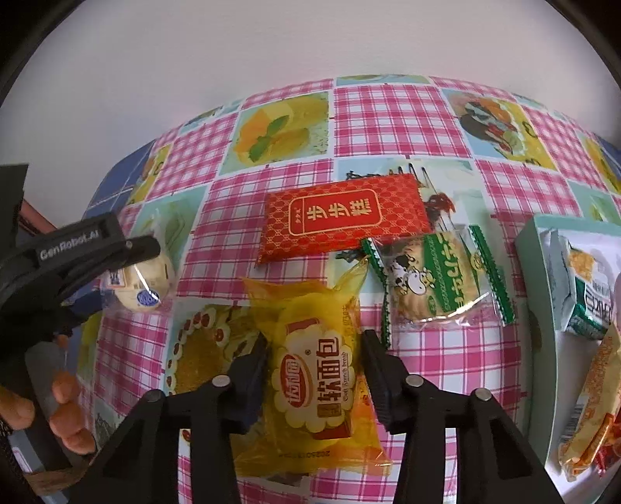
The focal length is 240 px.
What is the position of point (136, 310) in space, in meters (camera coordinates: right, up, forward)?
(-0.138, -0.029, 0.146)

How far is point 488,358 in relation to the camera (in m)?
0.10

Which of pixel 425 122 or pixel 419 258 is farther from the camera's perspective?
pixel 425 122

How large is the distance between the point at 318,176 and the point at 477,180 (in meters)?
0.13

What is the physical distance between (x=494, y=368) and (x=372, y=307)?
0.278 ft

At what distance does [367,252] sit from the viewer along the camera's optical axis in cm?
13.6

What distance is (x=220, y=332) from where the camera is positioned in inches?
5.86

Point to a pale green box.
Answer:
[540,271]

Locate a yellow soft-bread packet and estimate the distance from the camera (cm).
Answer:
(314, 380), 8.2 cm

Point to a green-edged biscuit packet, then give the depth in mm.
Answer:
[435, 283], 109 mm

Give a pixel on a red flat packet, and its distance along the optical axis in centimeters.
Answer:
(342, 217), 14.8 centimeters

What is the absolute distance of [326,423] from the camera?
0.08 m

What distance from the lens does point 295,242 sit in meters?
0.15

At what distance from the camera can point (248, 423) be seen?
0.07 metres

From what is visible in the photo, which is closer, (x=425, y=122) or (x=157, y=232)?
(x=425, y=122)

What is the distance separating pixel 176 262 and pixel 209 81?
0.940 feet

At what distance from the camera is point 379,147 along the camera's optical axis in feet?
0.58

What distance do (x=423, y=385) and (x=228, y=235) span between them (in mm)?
167

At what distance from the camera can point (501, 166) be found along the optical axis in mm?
146

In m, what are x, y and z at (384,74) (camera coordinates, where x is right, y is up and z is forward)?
(0.089, 0.254, 0.217)

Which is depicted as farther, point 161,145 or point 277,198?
point 161,145
